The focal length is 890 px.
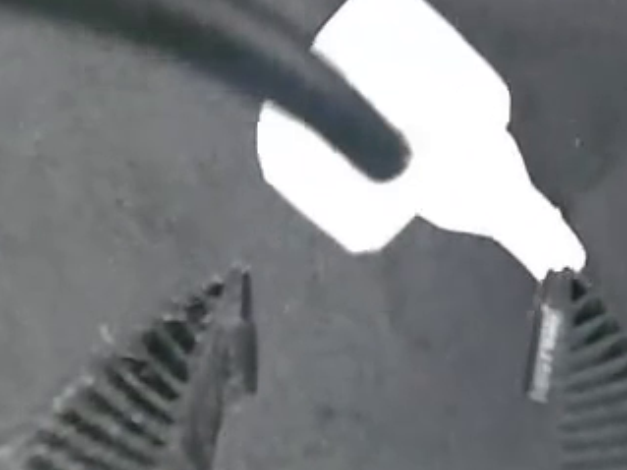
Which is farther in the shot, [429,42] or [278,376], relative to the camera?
[278,376]

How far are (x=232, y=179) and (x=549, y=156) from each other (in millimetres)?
54

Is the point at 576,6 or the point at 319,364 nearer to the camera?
the point at 576,6

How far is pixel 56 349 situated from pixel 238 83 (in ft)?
0.20

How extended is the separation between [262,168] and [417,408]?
54 millimetres

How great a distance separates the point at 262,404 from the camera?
168 millimetres

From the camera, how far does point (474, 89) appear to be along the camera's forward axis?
14.3 cm

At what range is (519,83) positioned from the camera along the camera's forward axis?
145mm

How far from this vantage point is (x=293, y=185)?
15.1 centimetres

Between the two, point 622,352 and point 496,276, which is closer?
point 622,352

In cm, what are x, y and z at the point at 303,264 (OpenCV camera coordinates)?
(-0.2, 0.5, 15.8)

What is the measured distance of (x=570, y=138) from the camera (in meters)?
0.15

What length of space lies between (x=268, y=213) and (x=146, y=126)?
2.5cm

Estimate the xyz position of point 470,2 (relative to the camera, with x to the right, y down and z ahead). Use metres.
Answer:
(0.025, -0.037, 0.141)

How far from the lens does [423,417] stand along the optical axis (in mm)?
168

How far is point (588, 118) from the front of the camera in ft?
0.48

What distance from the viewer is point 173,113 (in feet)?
0.49
